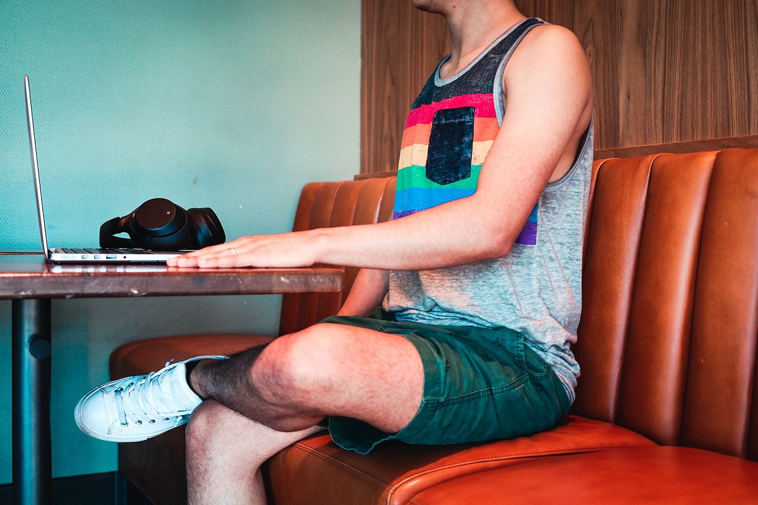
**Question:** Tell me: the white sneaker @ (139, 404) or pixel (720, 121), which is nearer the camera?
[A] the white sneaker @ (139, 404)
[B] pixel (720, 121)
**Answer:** A

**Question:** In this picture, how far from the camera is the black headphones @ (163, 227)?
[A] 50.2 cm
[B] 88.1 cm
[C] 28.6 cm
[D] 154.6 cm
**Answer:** D

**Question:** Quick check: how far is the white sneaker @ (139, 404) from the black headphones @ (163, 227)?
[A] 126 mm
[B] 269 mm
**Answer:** B

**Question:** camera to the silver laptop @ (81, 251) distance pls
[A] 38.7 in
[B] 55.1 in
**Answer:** B

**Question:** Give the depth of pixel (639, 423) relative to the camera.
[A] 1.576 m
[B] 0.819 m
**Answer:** A

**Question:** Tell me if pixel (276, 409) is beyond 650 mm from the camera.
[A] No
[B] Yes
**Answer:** B

